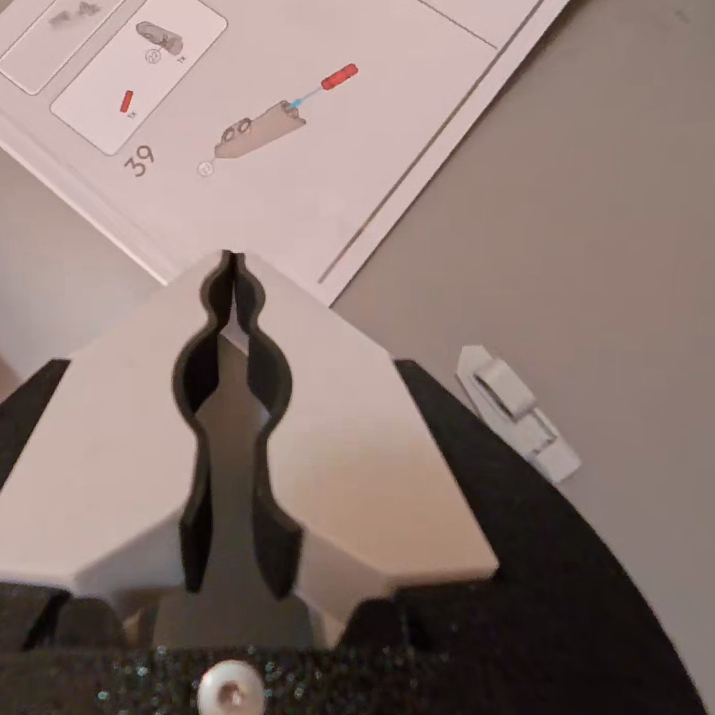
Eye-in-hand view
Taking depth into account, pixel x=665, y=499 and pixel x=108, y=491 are 14.5 centimetres apart.
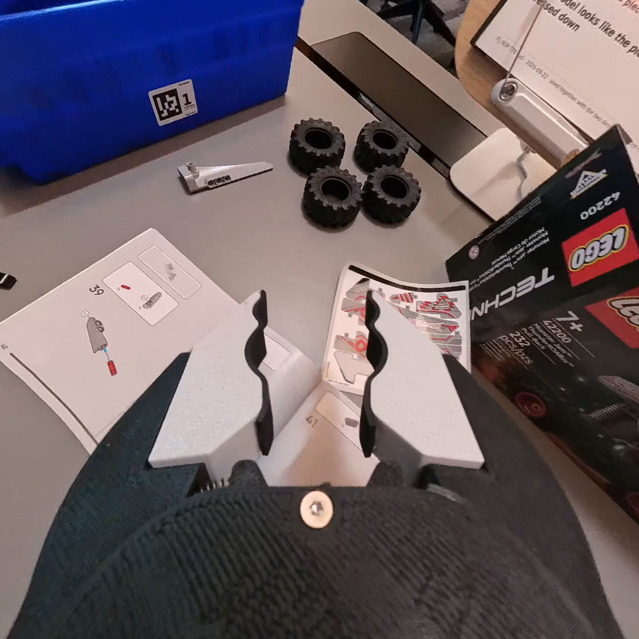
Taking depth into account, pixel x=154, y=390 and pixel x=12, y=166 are 29.8 centimetres apart.
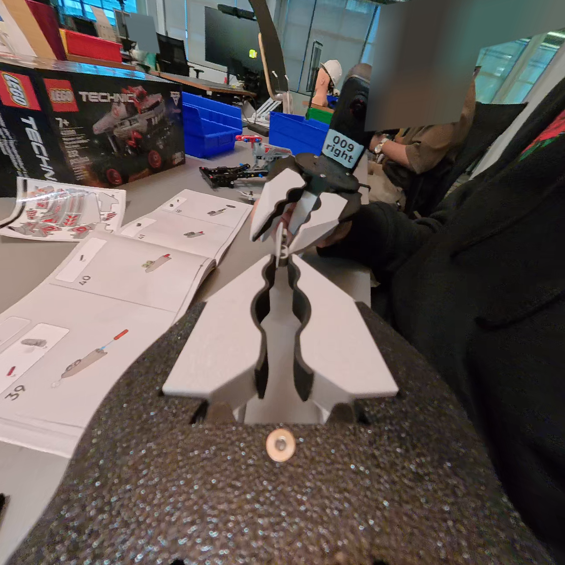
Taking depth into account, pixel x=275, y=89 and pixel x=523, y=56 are 485.3 centimetres apart.
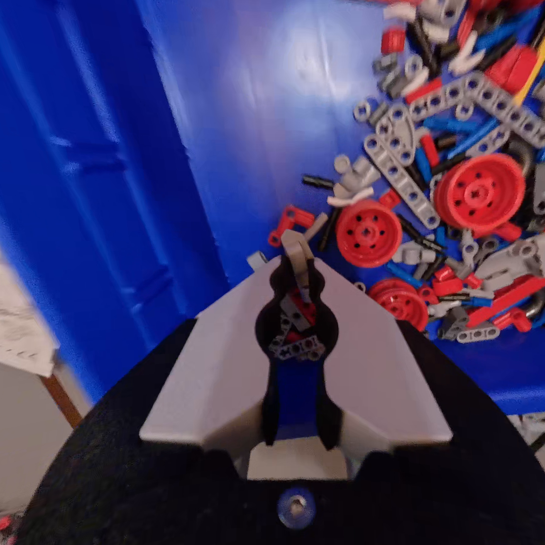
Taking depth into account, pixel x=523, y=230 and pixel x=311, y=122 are 12.2 centimetres apart.
